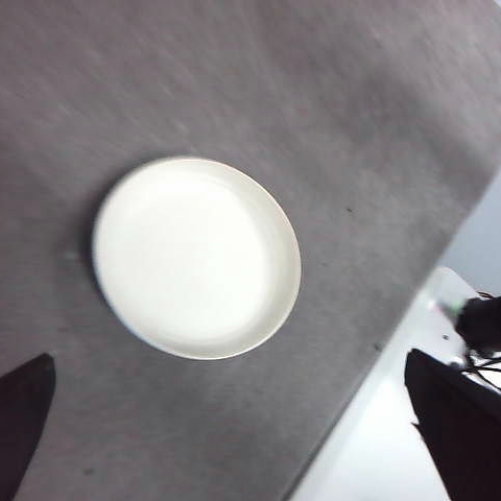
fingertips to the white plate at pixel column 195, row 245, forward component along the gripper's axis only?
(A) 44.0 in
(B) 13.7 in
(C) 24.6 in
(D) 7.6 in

(B)

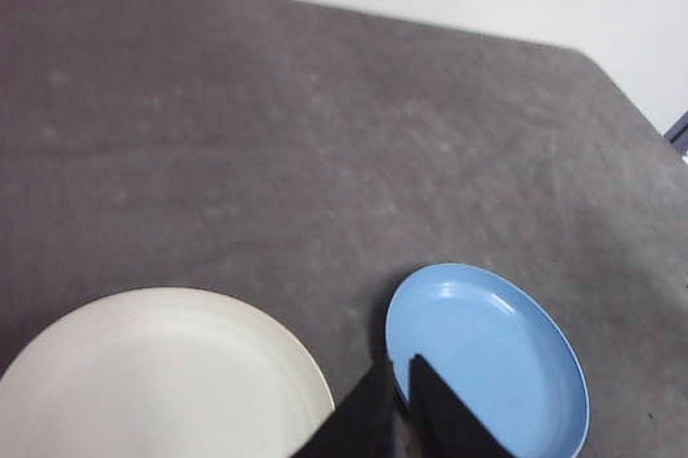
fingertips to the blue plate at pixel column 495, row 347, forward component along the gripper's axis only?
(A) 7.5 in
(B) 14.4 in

(B)

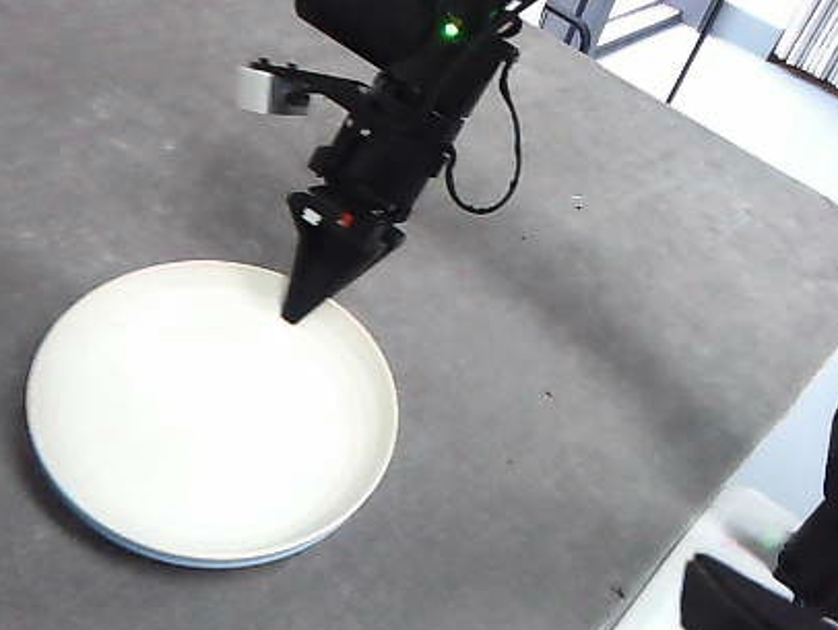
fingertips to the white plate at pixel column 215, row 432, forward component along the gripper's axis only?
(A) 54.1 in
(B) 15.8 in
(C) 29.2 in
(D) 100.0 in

(B)

